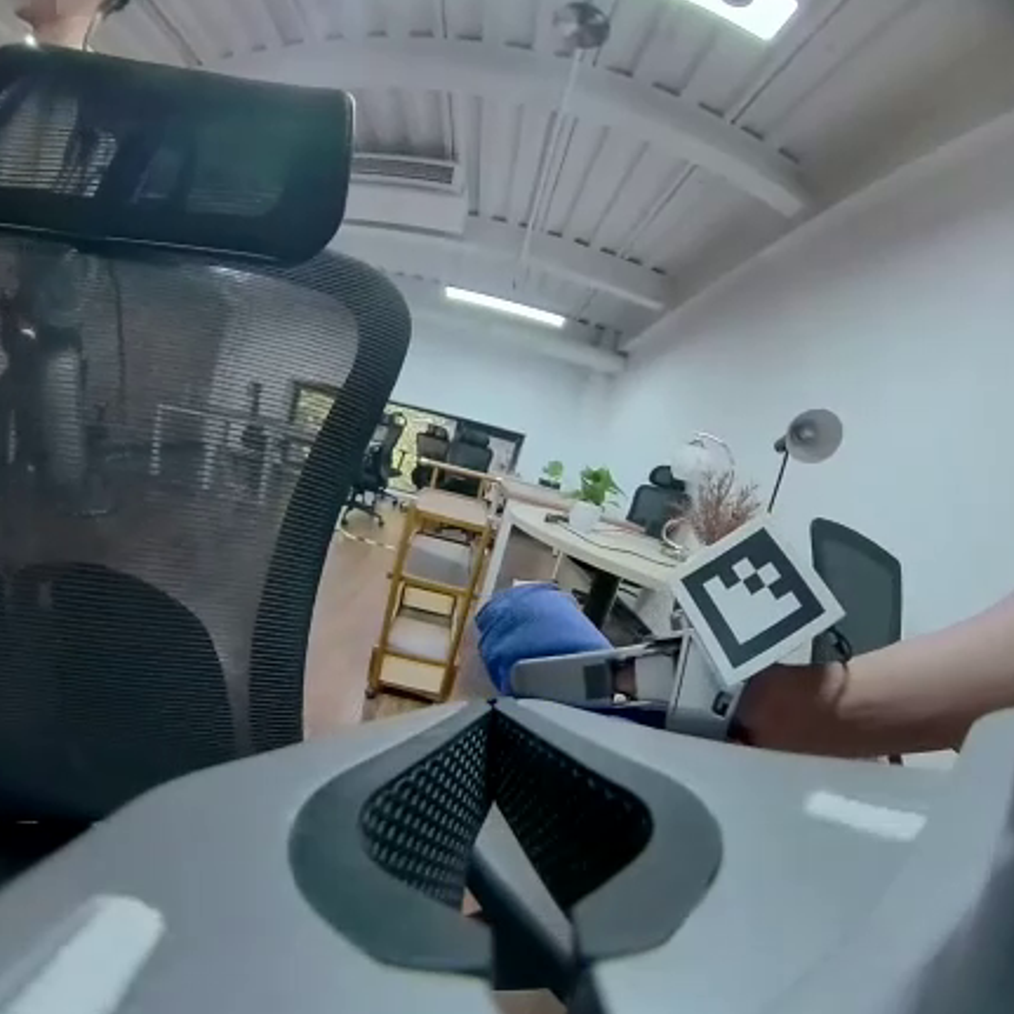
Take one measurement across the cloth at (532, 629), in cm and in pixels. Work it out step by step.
Real size: about 8.2 cm
Edges: (478, 657), (577, 607)
Size in pixels = sqrt((577 - 478)^2 + (657 - 607)^2) = 111 px
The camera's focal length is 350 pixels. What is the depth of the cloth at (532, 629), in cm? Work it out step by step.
Distance from the camera = focal length * real size / size in pixels = 350 * 8.2 / 111 = 25.9 cm
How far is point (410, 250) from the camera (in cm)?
326.9
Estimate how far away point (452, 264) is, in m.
3.440
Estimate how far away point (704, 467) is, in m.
0.965
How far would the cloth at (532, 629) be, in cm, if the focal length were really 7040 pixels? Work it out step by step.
Distance from the camera = focal length * real size / size in pixels = 7040 * 8.2 / 111 = 520.1 cm
